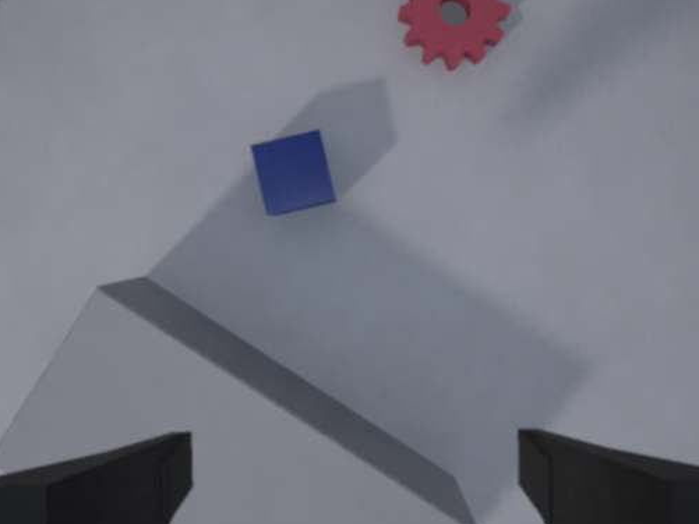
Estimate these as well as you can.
The block @ (293, 173) sits 243mm from the camera.
Out of pixel (343, 457) and pixel (67, 113), closest to the camera is pixel (343, 457).
Between pixel (652, 406) and the box @ (246, 436), the lens is nearest to the box @ (246, 436).
Of pixel (222, 395) and pixel (565, 307), the more distant from the viewpoint is pixel (565, 307).
The distance from the camera to pixel (211, 468) is 219mm.
The range from the camera to pixel (196, 247) is 269mm.
From the block @ (293, 173) to the box @ (246, 436) it is 90mm.
